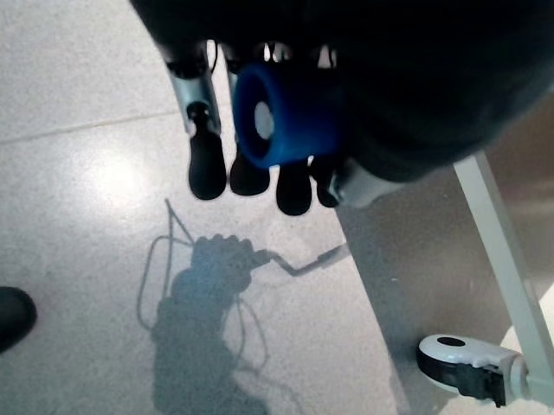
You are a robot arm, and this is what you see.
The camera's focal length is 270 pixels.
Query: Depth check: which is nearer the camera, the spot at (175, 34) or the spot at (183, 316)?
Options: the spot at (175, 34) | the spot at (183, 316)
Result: the spot at (175, 34)
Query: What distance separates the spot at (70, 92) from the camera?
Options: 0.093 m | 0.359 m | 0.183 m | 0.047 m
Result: 0.359 m
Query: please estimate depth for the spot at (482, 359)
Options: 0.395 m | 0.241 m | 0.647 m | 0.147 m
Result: 0.395 m
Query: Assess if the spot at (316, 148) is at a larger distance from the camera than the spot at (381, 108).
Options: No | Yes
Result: Yes
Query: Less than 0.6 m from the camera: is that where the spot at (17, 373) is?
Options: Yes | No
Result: Yes
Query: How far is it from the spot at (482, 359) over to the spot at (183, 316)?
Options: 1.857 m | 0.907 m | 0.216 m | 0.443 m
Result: 0.443 m
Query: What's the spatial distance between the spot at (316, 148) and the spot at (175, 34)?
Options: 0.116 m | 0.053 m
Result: 0.053 m
